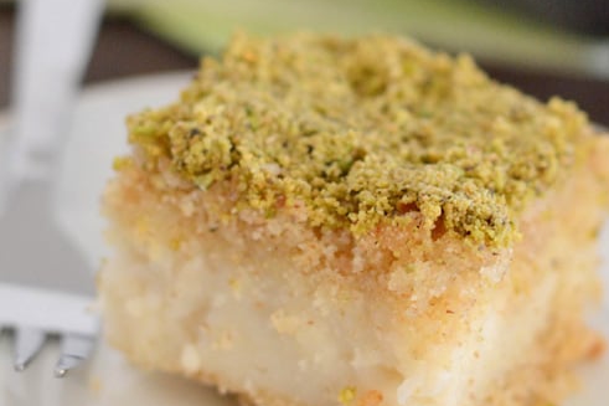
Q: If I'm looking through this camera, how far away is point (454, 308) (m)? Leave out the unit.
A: 0.281
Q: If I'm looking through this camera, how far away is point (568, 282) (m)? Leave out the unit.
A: 0.320
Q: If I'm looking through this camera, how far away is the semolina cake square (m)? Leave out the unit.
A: 0.282
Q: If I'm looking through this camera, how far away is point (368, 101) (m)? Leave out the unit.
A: 0.316
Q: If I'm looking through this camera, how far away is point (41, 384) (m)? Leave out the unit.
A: 0.299
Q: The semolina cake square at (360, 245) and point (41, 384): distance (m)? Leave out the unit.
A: 0.054
